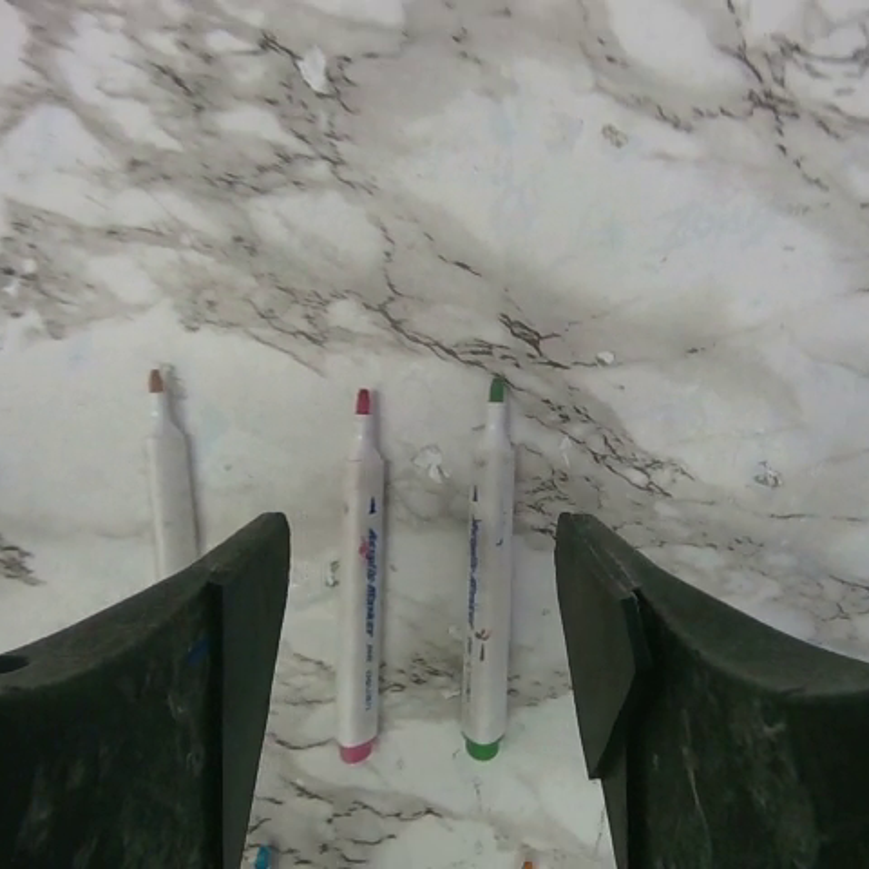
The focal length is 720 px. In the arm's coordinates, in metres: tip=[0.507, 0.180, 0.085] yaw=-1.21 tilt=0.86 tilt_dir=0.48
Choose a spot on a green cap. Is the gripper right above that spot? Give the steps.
Green cap: pixel (482, 752)
Spot straight below the gripper: (460, 492)
Error right in the picture ≈ 0.007 m
Error up in the picture ≈ -0.077 m
Picture right, in the arm's axes = (cos(yaw), sin(yaw)) = (cos(-1.21), sin(-1.21)) = (0.353, -0.936)
Picture up, in the arm's axes = (-sin(yaw), cos(yaw)) = (0.936, 0.353)
Move = error right · picture right + error up · picture up = 0.007 · (0.353, -0.936) + (-0.077) · (0.936, 0.353) = (-0.070, -0.034) m
New position = tip + move = (0.507, 0.180) + (-0.070, -0.034) = (0.437, 0.146) m
Length of the move = √((-0.070)² + (-0.034)²) = 0.078 m
Lined up (within 0.02 m)? 0.078 ≥ 0.02, so no
